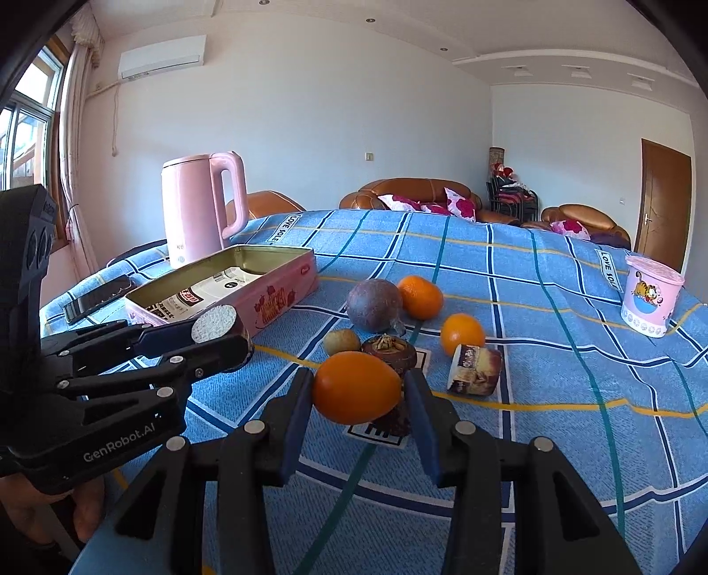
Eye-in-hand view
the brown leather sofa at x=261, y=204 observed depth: 1257 mm
